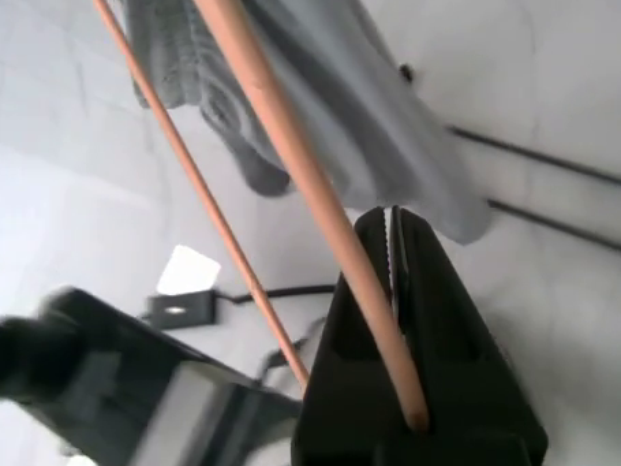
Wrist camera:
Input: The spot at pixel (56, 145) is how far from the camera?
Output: Depth: 164.3 centimetres.
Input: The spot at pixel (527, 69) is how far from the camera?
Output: Depth: 105.8 centimetres.
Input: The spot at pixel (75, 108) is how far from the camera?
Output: Depth: 164.5 centimetres.
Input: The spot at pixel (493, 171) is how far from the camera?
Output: Depth: 105.2 centimetres.
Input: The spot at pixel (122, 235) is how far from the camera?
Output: Depth: 144.1 centimetres.
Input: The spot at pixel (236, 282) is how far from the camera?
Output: Depth: 126.1 centimetres.
